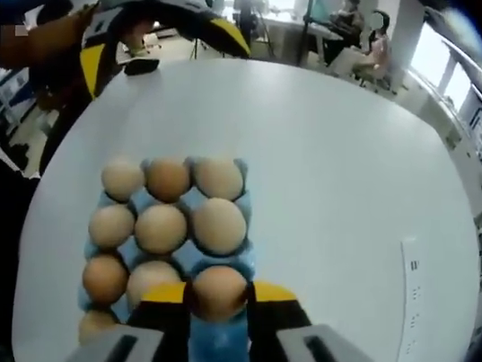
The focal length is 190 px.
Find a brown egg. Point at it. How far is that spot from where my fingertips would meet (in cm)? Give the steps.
Where the fingertips would meet: pixel (235, 271), depth ≈ 12.8 cm
Brown egg: pixel (220, 226), depth ≈ 13.0 cm
Ahead = object depth - fingertip depth = 13.0 - 12.8 = 0.2 cm
Right of the fingertips ≈ -1.1 cm
Down from the fingertips ≈ -3.3 cm
Distance = √(ahead² + right² + down²) = √(0.2² + (-1.1)² + (-3.3)²) = 3.5 cm
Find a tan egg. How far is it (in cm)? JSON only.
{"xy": [112, 222], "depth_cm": 13.1}
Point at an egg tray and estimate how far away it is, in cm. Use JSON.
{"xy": [190, 260], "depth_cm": 12.8}
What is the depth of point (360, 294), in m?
0.14
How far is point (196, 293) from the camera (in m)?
0.10
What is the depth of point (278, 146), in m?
0.23
